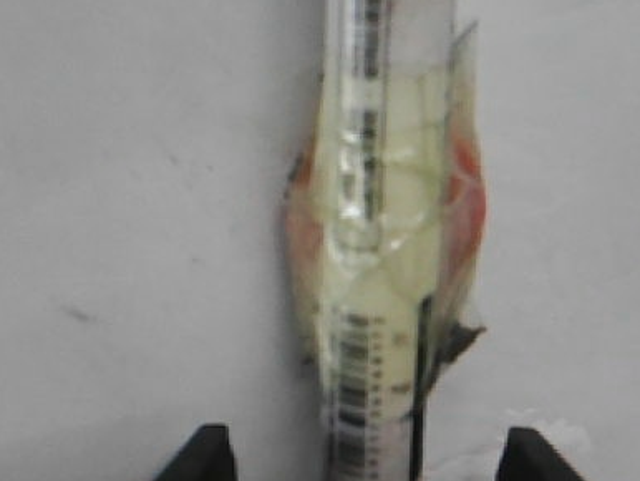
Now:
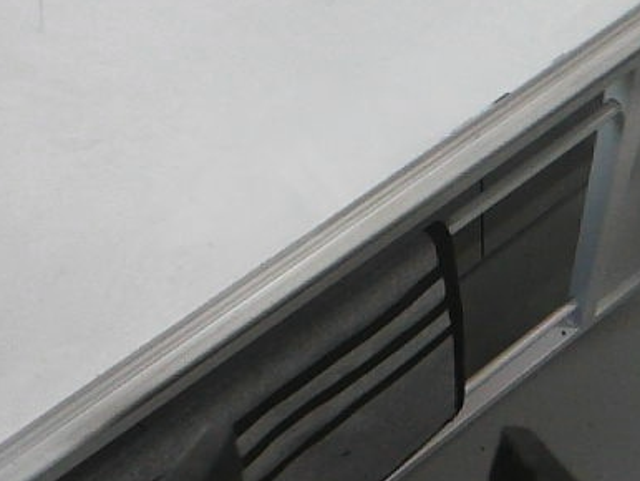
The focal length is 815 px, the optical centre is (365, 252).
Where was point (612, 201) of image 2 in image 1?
out of view
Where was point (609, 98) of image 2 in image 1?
out of view
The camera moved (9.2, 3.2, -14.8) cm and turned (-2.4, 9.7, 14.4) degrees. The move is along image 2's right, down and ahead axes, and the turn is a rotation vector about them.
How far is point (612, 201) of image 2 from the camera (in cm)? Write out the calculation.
Same point in image 1: out of view, so can't triangulate
Depth by eye ≈ 58.6 cm
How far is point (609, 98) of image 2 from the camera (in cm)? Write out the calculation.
Same point in image 1: out of view, so can't triangulate
Depth by eye ≈ 49.9 cm
